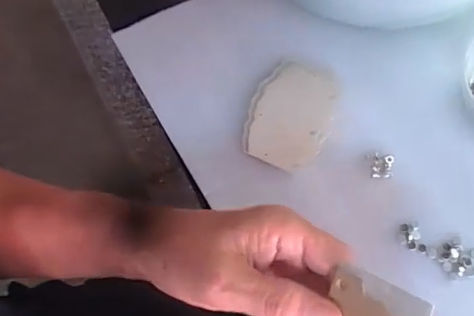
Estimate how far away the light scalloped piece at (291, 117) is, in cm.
40.0
